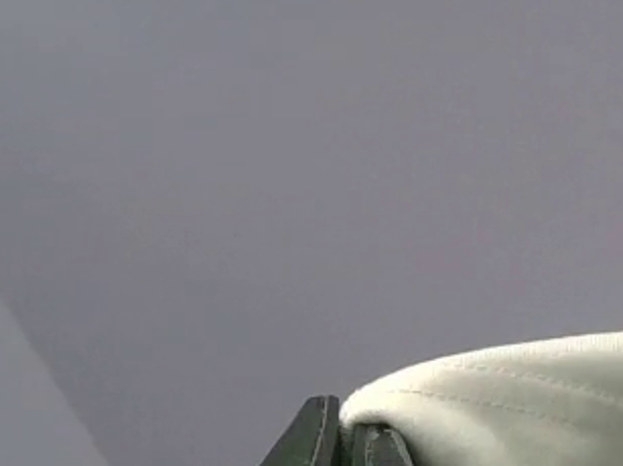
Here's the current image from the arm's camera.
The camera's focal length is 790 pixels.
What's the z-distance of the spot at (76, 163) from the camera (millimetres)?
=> Roughly 613 mm.
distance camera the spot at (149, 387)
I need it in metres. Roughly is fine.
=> Roughly 0.68 m.
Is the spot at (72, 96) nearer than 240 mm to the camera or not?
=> No.
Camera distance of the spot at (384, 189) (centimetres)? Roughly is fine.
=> Roughly 60 cm.
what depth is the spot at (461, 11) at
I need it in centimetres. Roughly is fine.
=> Roughly 56 cm.
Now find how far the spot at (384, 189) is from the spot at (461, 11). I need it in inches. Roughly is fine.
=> Roughly 6 in.
